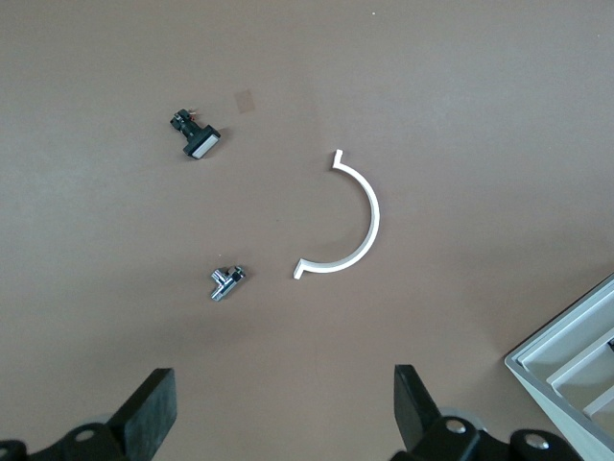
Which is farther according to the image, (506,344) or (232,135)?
(506,344)

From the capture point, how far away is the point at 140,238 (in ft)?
1.792

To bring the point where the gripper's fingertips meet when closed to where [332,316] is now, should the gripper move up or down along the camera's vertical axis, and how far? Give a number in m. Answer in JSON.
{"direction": "down", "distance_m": 0.063}

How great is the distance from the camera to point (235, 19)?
50.8 cm

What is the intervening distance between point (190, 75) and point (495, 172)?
1.512 ft

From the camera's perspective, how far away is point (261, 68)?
1.698ft

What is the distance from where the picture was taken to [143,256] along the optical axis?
55.0 centimetres

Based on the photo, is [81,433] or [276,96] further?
[276,96]

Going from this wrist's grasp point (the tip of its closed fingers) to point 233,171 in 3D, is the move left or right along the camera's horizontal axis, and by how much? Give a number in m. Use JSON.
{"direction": "left", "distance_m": 0.100}

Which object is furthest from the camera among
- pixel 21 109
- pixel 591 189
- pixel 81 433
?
pixel 591 189

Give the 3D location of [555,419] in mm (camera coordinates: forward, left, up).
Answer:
(531, -354, -265)

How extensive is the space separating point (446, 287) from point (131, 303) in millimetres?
480

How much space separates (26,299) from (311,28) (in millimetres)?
575

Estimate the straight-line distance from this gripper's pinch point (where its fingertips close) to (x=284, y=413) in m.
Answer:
0.483

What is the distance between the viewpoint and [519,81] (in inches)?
20.85

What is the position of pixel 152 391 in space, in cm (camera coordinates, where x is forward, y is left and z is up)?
(12.9, 5.5, -5.5)

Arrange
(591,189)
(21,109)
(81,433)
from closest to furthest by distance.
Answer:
1. (81,433)
2. (21,109)
3. (591,189)

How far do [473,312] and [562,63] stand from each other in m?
0.384

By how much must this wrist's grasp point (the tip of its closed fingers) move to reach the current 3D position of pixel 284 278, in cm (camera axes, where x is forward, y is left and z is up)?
(39.6, 2.8, -0.3)

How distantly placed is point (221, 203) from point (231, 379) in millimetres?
276

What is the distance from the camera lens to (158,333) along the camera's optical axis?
567mm

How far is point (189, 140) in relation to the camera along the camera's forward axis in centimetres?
51.0

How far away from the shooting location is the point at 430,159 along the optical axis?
54.1cm

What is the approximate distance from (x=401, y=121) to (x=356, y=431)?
1.608ft

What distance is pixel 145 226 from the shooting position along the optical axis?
1.784ft

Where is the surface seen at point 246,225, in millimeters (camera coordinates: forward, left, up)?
(548, 94, 14)

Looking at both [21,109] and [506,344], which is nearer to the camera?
[21,109]
